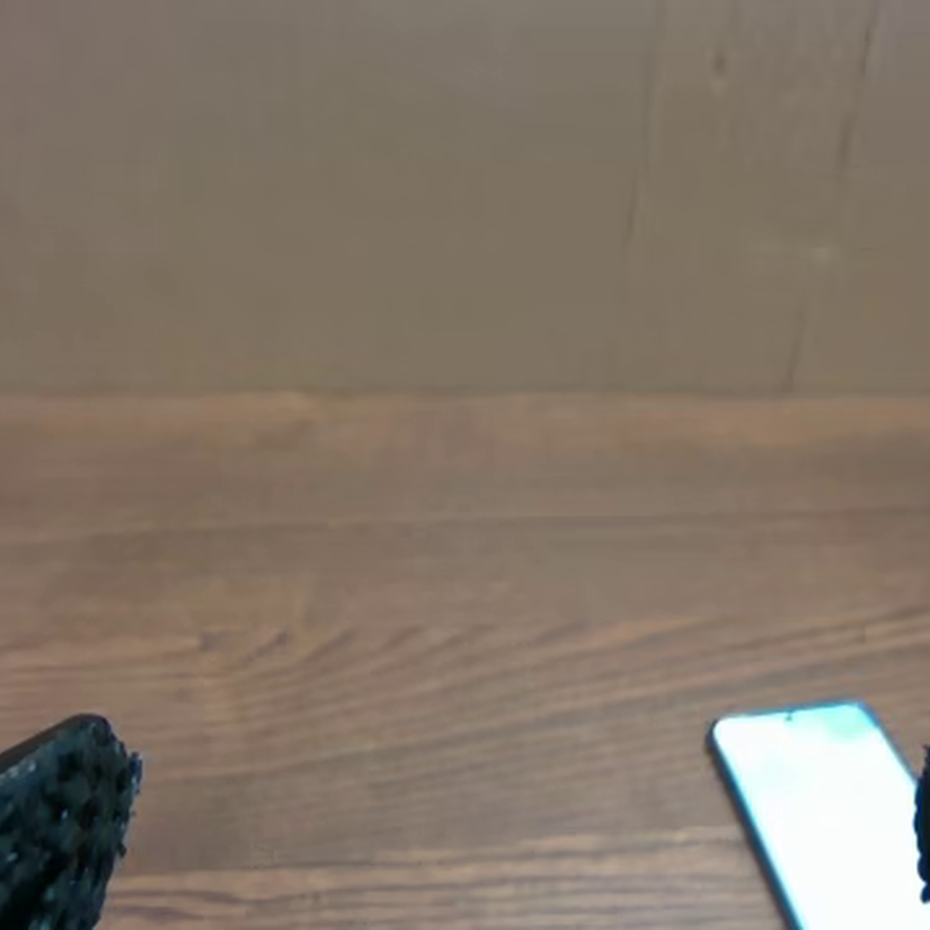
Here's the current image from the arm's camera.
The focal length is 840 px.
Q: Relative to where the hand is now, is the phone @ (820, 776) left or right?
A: Right.
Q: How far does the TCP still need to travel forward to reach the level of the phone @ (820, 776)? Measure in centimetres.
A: About 18.0 cm.
